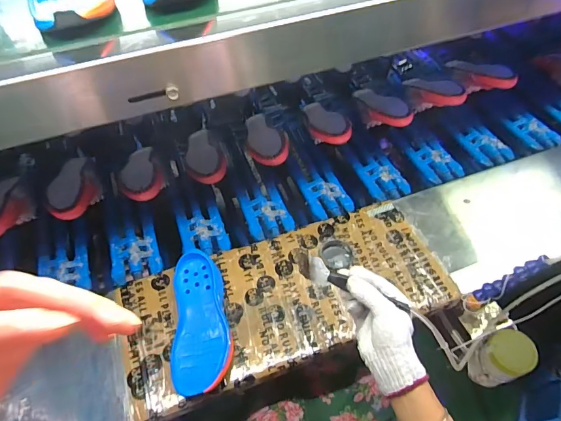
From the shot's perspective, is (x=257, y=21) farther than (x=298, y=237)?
No

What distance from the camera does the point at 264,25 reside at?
1.576ft

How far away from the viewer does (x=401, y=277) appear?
0.669 metres

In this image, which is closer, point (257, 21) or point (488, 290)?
point (257, 21)

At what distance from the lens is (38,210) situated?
804 millimetres

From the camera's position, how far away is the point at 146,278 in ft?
2.278

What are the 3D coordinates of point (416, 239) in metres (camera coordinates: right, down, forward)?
(0.263, 0.057, 0.716)

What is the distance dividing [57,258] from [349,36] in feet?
2.862

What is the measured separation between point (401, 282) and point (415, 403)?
25.8 cm

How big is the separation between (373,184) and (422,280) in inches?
10.49

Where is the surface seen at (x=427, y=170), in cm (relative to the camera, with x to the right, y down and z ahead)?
(34.3, -9.0, 87.9)

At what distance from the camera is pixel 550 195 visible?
0.815 meters

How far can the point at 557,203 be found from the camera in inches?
31.88

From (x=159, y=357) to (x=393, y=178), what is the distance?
23.94 inches

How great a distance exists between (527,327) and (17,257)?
1.293 m

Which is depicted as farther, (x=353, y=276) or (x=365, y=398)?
(x=365, y=398)

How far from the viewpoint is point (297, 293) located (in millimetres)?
659

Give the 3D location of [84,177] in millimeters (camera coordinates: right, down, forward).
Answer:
(-397, -65, 783)

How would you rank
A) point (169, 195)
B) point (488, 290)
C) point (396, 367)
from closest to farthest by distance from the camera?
point (396, 367), point (488, 290), point (169, 195)

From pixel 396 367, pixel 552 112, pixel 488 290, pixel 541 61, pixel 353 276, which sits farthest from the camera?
pixel 541 61

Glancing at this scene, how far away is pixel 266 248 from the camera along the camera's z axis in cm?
71.4

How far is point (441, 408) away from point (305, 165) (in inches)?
23.38

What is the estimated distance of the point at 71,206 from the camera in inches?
28.23
